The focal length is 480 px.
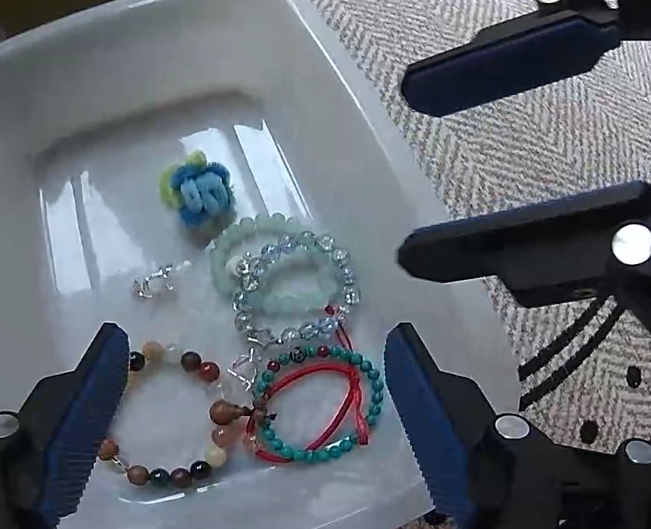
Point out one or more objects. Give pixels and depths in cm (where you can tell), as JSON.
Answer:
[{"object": "clear crystal bracelet", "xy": [295, 283]}, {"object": "blue-green knot charm", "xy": [200, 188], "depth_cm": 23.5}, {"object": "brown multicolour bead bracelet", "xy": [162, 418]}]

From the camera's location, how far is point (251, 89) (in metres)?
0.29

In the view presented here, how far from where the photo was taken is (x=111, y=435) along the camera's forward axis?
0.21 meters

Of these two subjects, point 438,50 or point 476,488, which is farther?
point 438,50

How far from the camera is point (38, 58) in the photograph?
218mm

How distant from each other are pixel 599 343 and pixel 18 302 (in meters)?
0.32

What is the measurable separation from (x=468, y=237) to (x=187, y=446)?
17.7 centimetres

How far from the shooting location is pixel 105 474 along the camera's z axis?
7.81 inches

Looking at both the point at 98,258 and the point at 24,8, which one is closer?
the point at 98,258

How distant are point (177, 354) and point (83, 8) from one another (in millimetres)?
261

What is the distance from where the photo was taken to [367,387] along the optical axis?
0.23 metres

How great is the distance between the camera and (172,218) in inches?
10.04

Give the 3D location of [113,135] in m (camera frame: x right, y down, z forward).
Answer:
(-0.132, -0.080, 0.271)

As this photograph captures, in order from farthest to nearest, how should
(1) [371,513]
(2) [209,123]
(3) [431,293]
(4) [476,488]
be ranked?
(2) [209,123], (3) [431,293], (1) [371,513], (4) [476,488]

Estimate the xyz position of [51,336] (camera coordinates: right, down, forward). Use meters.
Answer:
(-0.139, 0.040, 0.217)

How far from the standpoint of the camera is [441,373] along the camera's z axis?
0.329 ft

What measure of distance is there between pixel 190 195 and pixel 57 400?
16.2 cm

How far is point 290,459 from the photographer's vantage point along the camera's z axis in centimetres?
21.2
